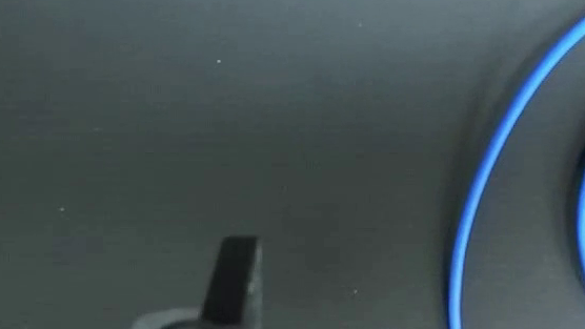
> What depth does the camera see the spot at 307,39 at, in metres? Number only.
0.34
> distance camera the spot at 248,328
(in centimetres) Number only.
13
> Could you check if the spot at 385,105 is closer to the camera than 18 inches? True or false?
true
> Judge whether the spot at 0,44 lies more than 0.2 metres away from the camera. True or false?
true
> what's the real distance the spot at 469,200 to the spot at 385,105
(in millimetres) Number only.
59
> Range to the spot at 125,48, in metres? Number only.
0.36
